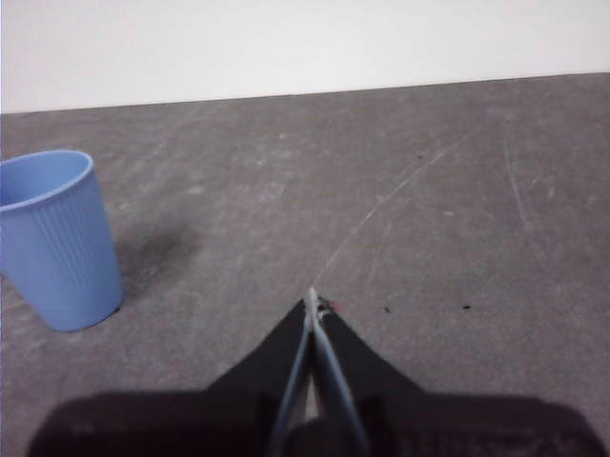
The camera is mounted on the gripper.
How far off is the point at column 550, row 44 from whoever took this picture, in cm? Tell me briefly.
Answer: It's roughly 65.7 cm from the lens.
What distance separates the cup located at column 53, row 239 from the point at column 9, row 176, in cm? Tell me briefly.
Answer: Estimated: 6.8 cm.
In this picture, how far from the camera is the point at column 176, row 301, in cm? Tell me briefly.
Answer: About 32.0 cm.
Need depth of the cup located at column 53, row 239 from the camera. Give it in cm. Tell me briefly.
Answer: 25.4 cm or so.
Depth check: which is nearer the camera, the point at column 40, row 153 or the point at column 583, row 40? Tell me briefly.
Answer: It's the point at column 40, row 153.
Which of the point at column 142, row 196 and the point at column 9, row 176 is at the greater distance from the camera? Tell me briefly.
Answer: Looks like the point at column 142, row 196.
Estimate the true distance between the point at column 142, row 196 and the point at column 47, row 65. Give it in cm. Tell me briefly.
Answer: Looks like 43.9 cm.
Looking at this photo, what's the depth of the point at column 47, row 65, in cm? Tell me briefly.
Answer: Somewhere near 72.5 cm.
